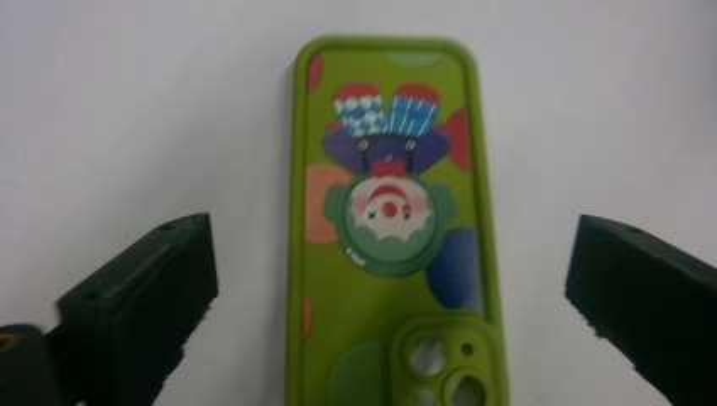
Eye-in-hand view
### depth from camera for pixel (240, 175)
0.15 m.

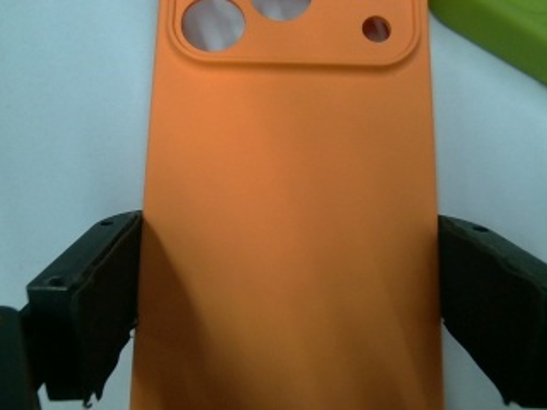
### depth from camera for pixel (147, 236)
0.08 m.

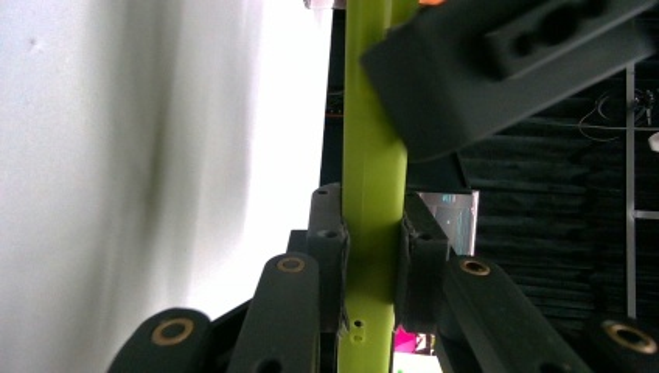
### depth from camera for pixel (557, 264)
2.25 m.

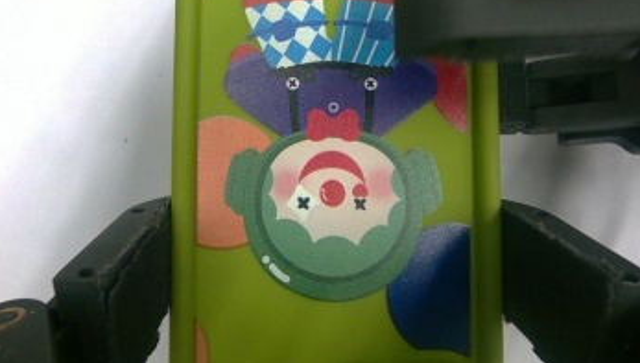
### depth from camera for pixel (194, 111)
0.08 m.

